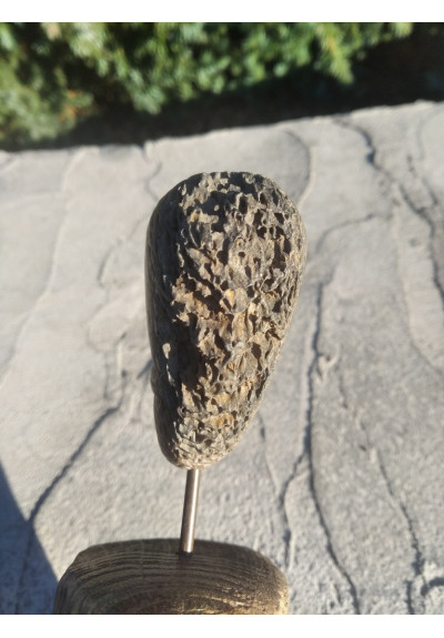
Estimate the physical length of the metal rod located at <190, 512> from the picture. 3.2cm
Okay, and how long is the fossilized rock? 9.7cm
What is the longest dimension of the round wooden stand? 8.3cm
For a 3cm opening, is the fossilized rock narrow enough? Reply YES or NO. NO
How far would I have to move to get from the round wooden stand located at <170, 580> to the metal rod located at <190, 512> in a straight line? 2.9cm
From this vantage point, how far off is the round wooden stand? 38.4cm
